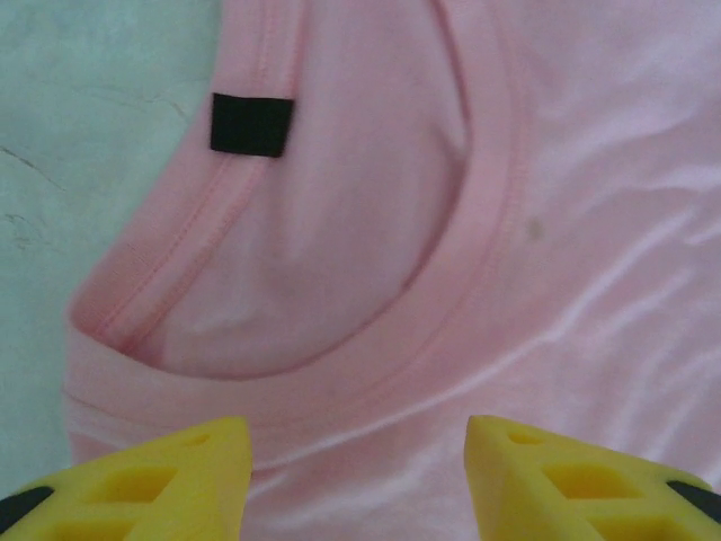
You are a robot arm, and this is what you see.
Input: Left or right: which way must the jaws travel to line up with the black tag at [251, 124]?
Output: Left.
Input: I'm teleoperating. How do I nudge the gripper in its own frame to get to the collar at [496, 225]? In metres, please.
Output: Right 0.044 meters, then up 0.024 meters, then forward 0.064 meters.
Input: Looking through the wrist camera, do I go up or down to face the black tag at [251, 124] head-on?
Output: Up.
